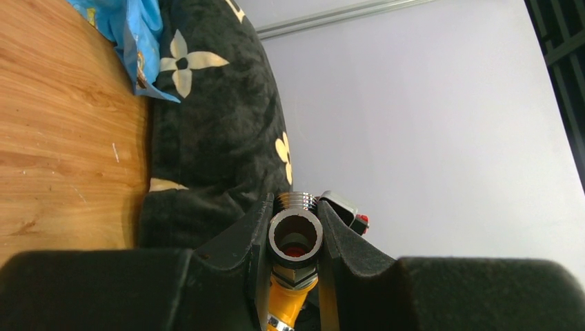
In terms of depth, which comes first from the camera: the surface at column 142, row 172 or the surface at column 274, row 170?
[1] the surface at column 274, row 170
[2] the surface at column 142, row 172
2
Camera-to-surface at column 534, row 163 range?
[1] 76.7 centimetres
[2] 11.0 centimetres
[3] 40.1 centimetres
[4] 21.0 centimetres
1
The surface at column 275, row 125 is how far from the camera?
[1] 57.1 centimetres
[2] 118.9 centimetres
1
